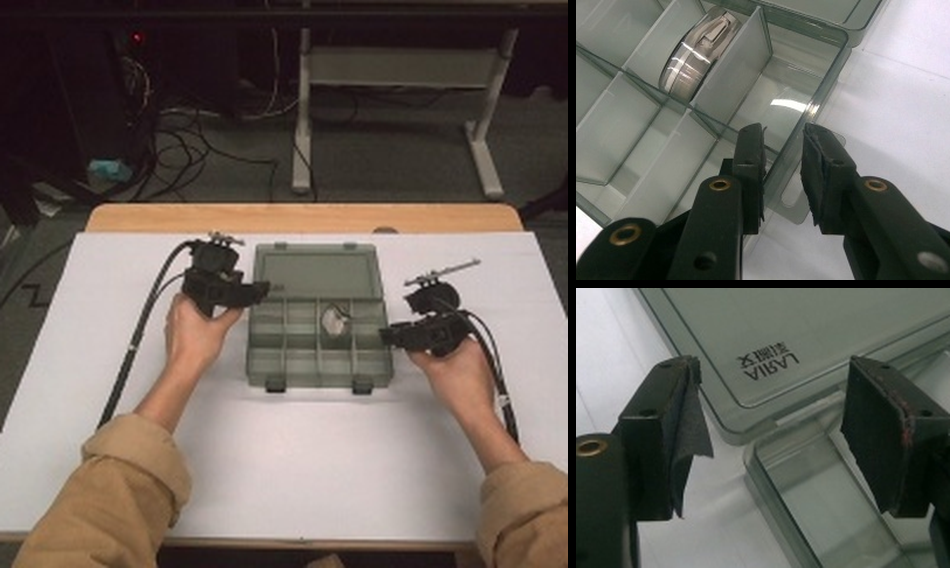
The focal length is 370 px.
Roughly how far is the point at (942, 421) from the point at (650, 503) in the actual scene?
7.0cm

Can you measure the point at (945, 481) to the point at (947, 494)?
0.3cm

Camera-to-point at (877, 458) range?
9.9cm

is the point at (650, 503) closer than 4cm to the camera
Nope

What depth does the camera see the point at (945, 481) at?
8.3cm

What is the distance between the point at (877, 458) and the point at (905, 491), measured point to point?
1.3cm

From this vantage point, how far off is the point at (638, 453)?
8.2cm

